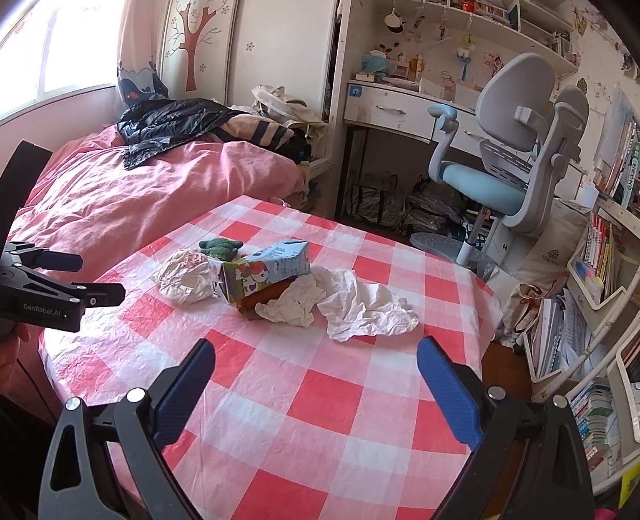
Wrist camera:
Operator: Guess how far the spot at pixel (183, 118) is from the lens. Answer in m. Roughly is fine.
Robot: Roughly 0.73 m from the viewpoint.
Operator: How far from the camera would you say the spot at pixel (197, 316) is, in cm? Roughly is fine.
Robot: That's 26 cm.
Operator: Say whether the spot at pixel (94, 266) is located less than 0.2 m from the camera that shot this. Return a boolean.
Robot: False
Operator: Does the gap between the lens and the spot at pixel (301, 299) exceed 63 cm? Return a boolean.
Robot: False
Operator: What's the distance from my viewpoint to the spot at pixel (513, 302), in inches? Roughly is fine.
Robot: About 29 in from the camera.
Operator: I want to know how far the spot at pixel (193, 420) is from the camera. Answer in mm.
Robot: Approximately 167 mm.
